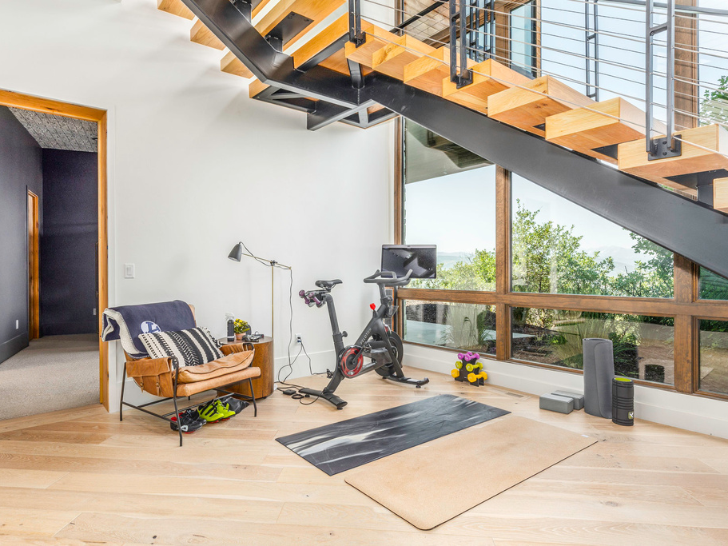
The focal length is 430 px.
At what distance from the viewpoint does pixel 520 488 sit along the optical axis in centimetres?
220

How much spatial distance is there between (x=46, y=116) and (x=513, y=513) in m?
6.51

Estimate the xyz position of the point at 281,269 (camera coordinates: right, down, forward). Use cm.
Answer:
(-82, -3, 426)

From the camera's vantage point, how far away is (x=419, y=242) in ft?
16.1

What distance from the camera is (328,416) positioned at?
126 inches

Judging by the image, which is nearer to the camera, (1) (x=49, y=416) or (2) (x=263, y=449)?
(2) (x=263, y=449)

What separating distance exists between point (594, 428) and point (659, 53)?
2754mm

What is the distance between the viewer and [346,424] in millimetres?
3057

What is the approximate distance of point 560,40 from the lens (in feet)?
11.9

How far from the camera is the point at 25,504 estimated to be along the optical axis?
1.99m

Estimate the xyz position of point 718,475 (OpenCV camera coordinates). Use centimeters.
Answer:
(190, 108, 233)

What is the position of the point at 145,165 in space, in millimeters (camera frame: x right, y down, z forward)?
(-1770, -865, 3435)

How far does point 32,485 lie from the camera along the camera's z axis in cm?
216

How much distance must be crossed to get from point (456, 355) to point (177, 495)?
3.03 metres

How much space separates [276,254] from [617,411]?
3115mm

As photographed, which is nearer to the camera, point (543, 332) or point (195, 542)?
point (195, 542)

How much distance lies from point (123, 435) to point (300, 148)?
2985 millimetres

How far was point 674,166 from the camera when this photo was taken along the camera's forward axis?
6.06 feet

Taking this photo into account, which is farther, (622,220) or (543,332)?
(543,332)

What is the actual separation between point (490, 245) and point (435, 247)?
55 cm

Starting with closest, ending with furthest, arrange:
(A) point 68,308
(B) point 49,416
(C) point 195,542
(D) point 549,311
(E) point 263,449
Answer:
(C) point 195,542, (E) point 263,449, (B) point 49,416, (D) point 549,311, (A) point 68,308

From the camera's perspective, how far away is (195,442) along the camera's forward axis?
273cm

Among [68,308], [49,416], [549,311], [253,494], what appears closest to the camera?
[253,494]
